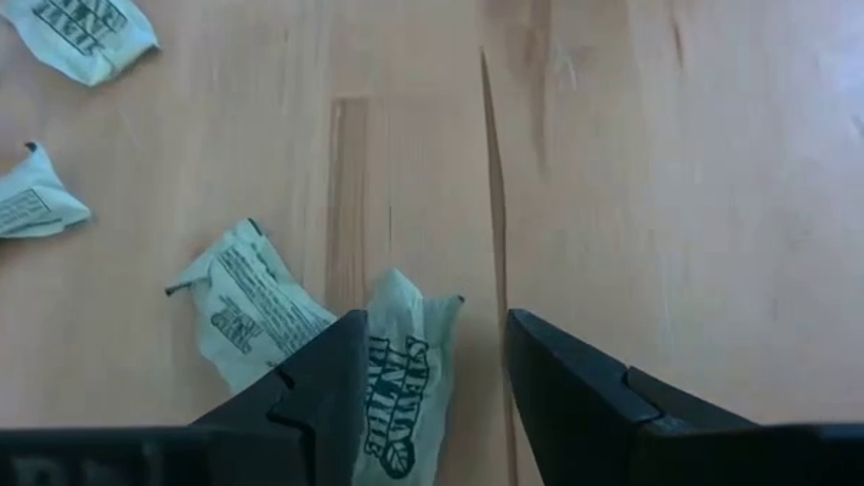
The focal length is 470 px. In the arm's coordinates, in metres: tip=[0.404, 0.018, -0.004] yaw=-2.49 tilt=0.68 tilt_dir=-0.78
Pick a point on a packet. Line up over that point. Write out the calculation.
Packet: pixel (420, 323)
Where the gripper would land: (447, 336)
Gap right in the image ~ -0.006 m
Gap up in the image ~ 0.002 m
Image right, in the arm's axes = (cos(yaw), sin(yaw)) = (cos(-2.49), sin(-2.49)) = (-0.795, -0.606)
Image up, in the arm's axes = (-sin(yaw), cos(yaw)) = (0.606, -0.795)
Move = gap right * image right + gap up * image up = -0.006 * (-0.795, -0.606) + 0.002 * (0.606, -0.795) = (0.006, 0.002) m
New position = tip + move = (0.404, 0.018) + (0.006, 0.002) = (0.410, 0.020) m
Length of the move = sqrt(0.006**2 + 0.002**2) = 0.006 m
Lined up before moving (within 0.02 m)? 0.006 < 0.02, so yes
